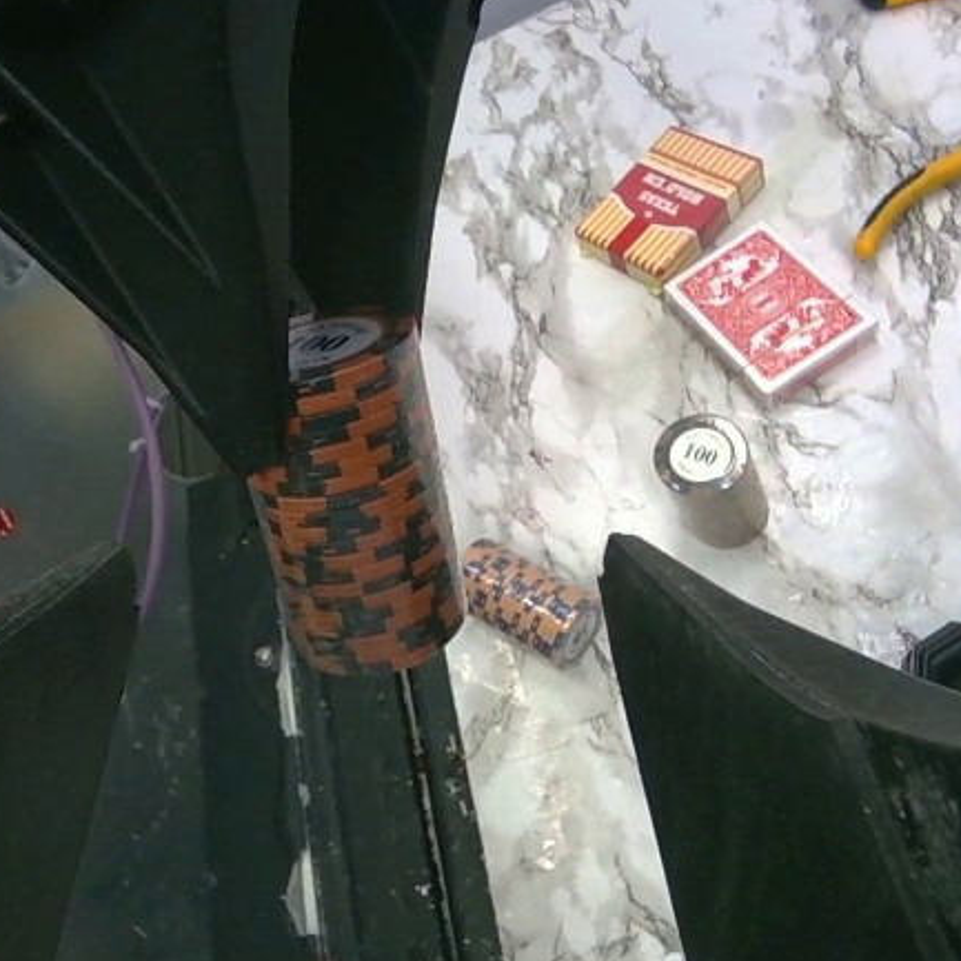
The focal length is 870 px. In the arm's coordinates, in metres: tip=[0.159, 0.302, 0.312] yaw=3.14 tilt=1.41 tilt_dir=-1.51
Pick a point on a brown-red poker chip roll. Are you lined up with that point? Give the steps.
Brown-red poker chip roll: at (353, 516)
Where the gripper would land if lowered straight down: (428, 609)
Gap right in the picture: about -0.006 m
Gap up in the picture: about 0.011 m
Picture right, in the arm's axes = (cos(yaw), sin(yaw)) = (cos(3.14), sin(3.14)) = (-1.000, 0.002)
Picture up, in the arm's axes = (-sin(yaw), cos(yaw)) = (-0.002, -1.000)
Move = gap right * picture right + gap up * picture up = -0.006 * (-1.000, 0.002) + 0.011 * (-0.002, -1.000) = (0.006, -0.011) m
New position = tip + move = (0.159, 0.302) + (0.006, -0.011) = (0.165, 0.291) m
Length of the move = sqrt(0.006^2 + (-0.011)^2) = 0.013 m
Lined up (within 0.02 m)? 0.013 < 0.02, so yes
